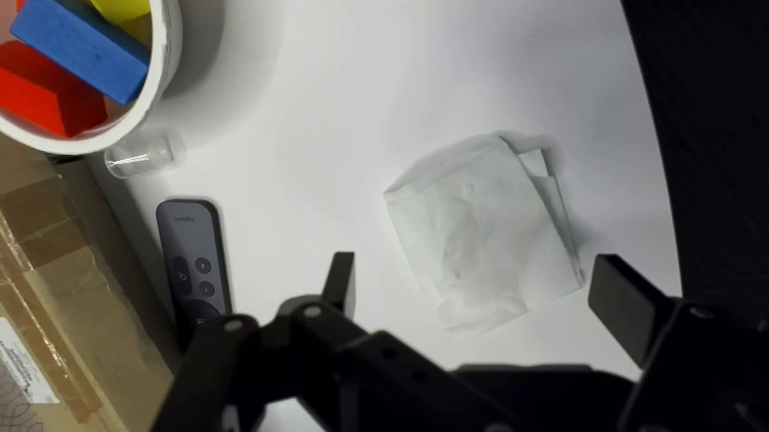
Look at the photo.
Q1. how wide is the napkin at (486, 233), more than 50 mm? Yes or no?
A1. yes

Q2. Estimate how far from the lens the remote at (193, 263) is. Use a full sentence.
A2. Seen from the camera, the remote at (193, 263) lies at a depth of 33.8 cm.

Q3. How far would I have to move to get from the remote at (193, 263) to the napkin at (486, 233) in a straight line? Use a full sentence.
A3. The Euclidean distance from the remote at (193, 263) to the napkin at (486, 233) measures 22.2 cm.

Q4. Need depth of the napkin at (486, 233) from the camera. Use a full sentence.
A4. The camera sees the napkin at (486, 233) at a depth of 26.8 cm.

